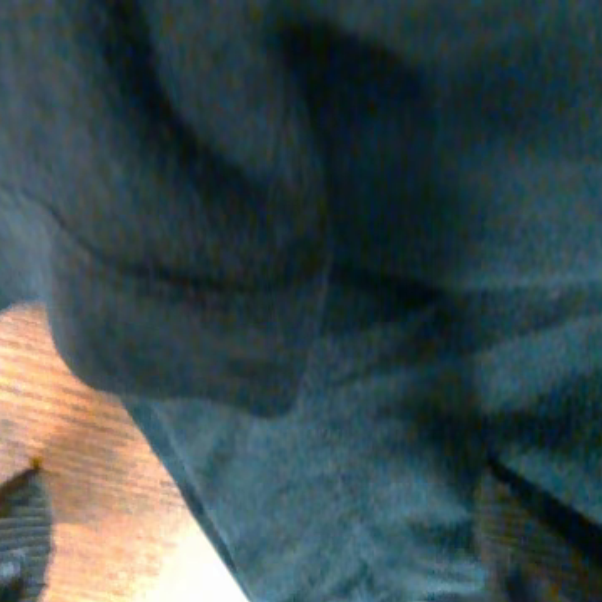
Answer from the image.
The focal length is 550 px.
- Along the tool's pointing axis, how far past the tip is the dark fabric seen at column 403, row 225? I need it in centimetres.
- Estimated 0.8 cm.
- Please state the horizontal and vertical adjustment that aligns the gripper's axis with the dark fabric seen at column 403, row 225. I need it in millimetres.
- It's 21 mm to the right and 47 mm up in the gripper's frame.
